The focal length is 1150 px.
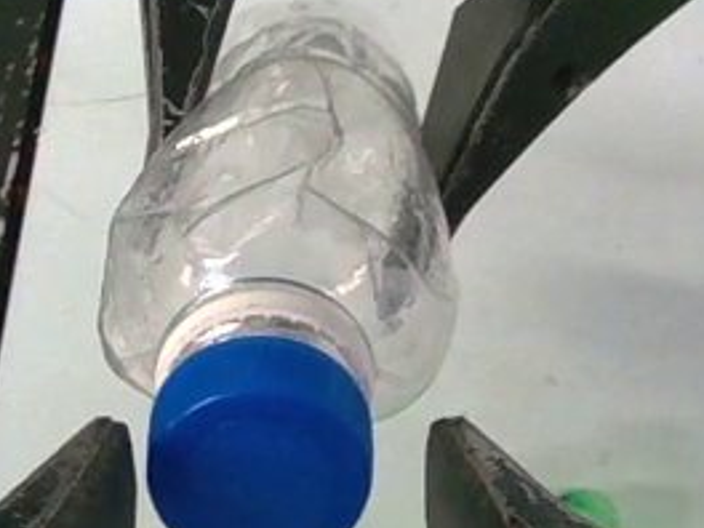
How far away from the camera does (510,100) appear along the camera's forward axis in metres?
0.228

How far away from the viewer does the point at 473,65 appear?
0.242 meters

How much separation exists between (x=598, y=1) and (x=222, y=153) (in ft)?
0.234

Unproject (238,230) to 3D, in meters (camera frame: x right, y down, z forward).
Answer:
(-0.018, -0.005, 0.176)

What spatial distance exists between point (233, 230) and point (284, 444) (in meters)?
0.045

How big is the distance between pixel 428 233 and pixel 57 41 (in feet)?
1.028

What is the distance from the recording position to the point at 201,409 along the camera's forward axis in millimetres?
141

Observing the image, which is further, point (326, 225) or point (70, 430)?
point (70, 430)

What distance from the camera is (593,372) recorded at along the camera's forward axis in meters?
0.482

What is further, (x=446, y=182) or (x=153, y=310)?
(x=446, y=182)

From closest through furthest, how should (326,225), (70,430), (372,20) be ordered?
(326,225) → (70,430) → (372,20)

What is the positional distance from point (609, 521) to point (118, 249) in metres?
0.260

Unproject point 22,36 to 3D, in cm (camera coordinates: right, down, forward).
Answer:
(-13.5, -9.3, 46.4)

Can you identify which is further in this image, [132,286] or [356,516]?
[132,286]

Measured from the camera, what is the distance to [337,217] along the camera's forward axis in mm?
179

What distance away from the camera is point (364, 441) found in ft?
0.474

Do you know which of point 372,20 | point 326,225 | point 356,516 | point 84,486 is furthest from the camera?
point 372,20

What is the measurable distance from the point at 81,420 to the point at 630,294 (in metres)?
0.236

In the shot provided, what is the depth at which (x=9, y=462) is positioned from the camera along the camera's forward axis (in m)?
0.409

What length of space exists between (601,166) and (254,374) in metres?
0.397

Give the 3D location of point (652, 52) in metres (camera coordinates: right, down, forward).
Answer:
(0.138, -0.098, 0.544)

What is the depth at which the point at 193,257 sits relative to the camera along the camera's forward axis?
17.7cm

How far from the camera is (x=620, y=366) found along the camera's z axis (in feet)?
1.594
